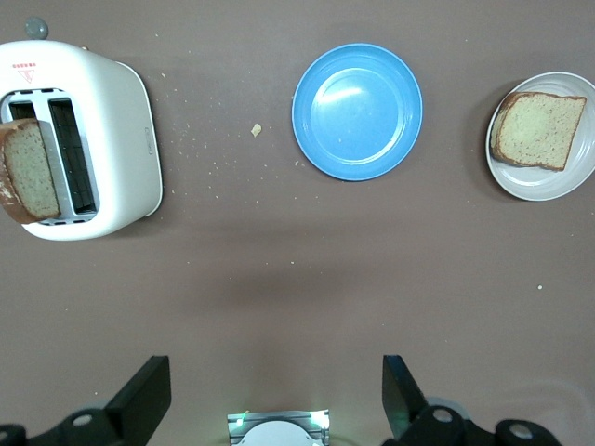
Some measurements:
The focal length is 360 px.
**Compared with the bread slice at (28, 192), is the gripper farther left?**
no

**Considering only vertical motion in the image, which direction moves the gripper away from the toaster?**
down

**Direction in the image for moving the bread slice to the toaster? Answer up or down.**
up

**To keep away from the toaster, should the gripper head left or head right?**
right

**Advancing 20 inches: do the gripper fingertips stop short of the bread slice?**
no

